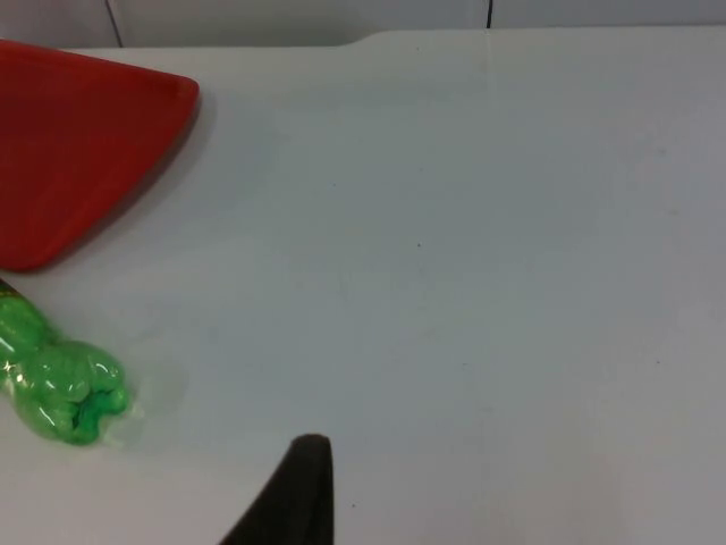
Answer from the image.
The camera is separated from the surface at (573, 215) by 54.1 cm.
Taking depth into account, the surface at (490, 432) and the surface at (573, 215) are 20.5 cm apart.
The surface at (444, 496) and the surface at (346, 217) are 24.1 cm apart.
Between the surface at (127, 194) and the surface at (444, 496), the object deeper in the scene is the surface at (127, 194).
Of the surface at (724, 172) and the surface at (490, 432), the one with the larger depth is the surface at (724, 172).
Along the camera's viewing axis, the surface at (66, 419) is 41.2 cm out.
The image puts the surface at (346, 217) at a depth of 55.2 cm.
